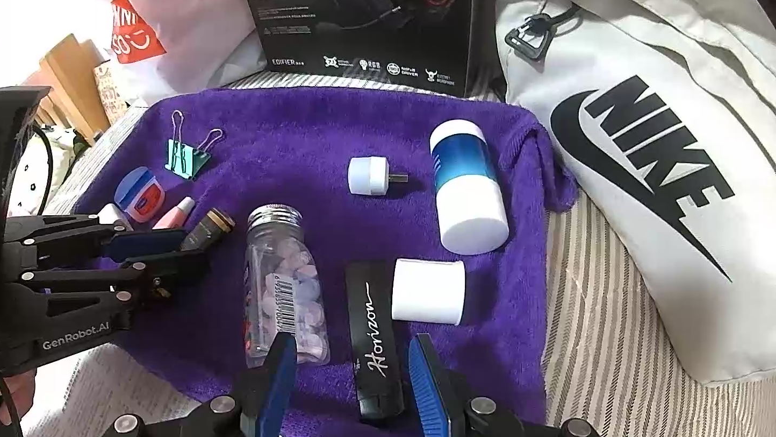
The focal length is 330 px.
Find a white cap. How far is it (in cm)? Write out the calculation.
Pixel: (428, 289)
Opposite edges: (393, 287), (464, 293)
Apparent size = sqrt((464 - 393)^2 + (293 - 287)^2) = 71 px
Physical size ≈ 3.1 cm
Distance from the camera = focal length * physical size / apparent size = 330 * 3.1 / 71 = 14.4 cm
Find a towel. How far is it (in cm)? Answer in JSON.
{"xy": [287, 145], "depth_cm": 23.7}
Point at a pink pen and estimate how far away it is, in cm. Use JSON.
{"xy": [174, 218], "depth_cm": 20.4}
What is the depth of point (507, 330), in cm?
13.0
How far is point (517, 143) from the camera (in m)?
0.171
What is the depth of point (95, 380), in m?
0.166
